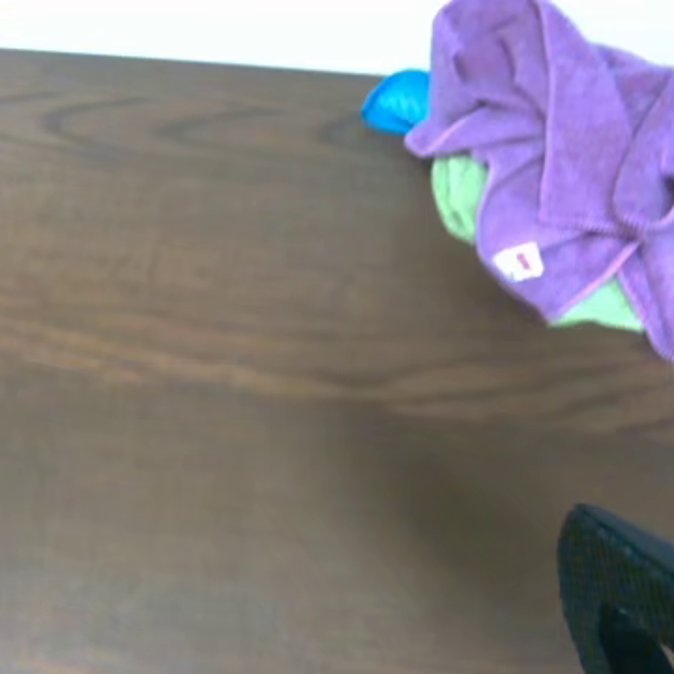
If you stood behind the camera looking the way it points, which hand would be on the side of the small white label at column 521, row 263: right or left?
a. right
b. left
a. right

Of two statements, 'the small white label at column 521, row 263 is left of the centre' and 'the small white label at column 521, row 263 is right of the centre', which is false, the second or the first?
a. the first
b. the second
a. the first

